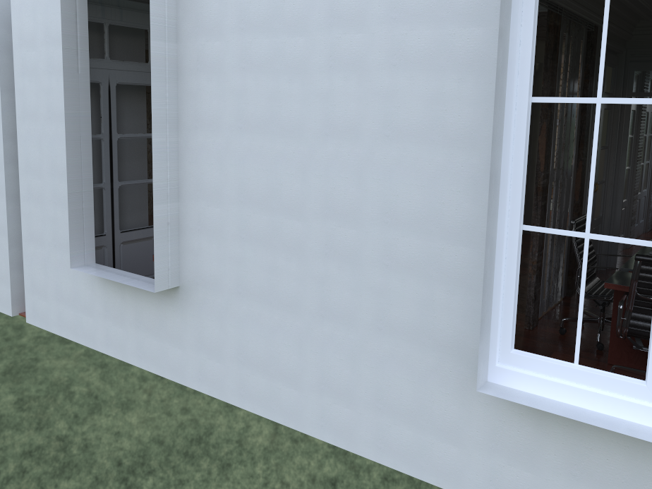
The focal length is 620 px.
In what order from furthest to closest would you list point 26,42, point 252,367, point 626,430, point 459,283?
point 26,42 → point 252,367 → point 459,283 → point 626,430

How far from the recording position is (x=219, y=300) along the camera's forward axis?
4052mm

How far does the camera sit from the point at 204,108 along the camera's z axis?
386 cm

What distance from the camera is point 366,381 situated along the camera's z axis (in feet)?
11.3

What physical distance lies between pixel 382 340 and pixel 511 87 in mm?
1479

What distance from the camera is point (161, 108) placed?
3.90m

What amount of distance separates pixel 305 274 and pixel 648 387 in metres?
1.82

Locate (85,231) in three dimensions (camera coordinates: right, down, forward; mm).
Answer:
(-1789, -97, 4685)

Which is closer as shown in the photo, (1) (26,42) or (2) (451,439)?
(2) (451,439)

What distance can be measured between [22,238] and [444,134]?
13.1 ft

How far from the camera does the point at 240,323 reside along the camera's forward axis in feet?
13.0

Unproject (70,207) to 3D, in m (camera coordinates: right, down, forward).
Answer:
(-1.85, -0.27, 4.56)

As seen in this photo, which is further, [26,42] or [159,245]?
[26,42]

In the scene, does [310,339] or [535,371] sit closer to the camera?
[535,371]

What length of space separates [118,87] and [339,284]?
3.61 metres

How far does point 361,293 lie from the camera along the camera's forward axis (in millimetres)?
3380

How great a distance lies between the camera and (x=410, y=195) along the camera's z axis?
311 cm

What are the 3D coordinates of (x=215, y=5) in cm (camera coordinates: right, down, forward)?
(-66, -143, 367)

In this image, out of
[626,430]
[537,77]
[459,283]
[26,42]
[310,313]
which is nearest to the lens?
[626,430]

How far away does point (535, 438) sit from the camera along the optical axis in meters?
2.93

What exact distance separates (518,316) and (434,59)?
3.63 meters

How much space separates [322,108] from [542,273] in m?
3.32

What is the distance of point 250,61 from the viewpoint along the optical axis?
3582 millimetres
